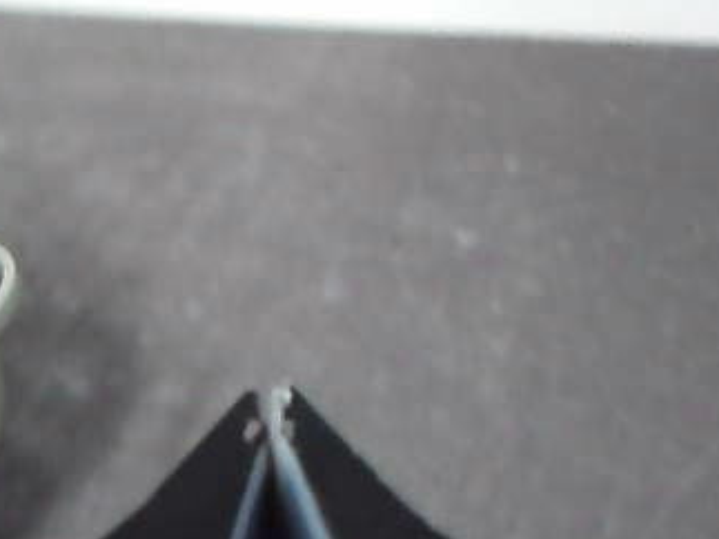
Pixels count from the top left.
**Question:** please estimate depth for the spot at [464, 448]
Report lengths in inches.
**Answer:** 17.4 in

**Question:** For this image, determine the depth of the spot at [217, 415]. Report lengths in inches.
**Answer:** 18.2 in

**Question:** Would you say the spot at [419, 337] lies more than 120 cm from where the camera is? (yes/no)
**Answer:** No

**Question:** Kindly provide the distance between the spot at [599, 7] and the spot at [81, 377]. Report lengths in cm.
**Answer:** 49.6 cm

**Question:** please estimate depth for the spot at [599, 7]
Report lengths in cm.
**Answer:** 77.1 cm

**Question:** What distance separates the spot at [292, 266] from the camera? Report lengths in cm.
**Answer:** 55.2 cm

